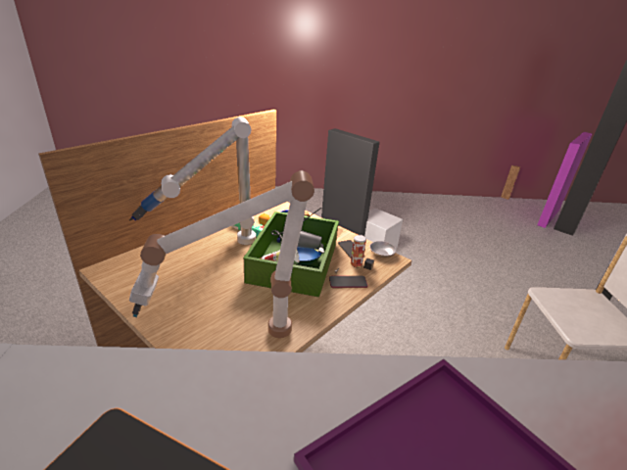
I want the depth gap: how far behind point x=168, y=352 is the cup @ x=309, y=241?
1.18 m.
Let me know the depth of the can @ x=358, y=251.
1.62 m.
Which is farther out, the phone @ x=348, y=282 or the bowl @ x=382, y=249?
The bowl.
How much distance separates the camera from point x=304, y=241?
1.58 m.
Quick check: how far is point x=296, y=182 from the phone @ x=348, y=282?
0.66 m.
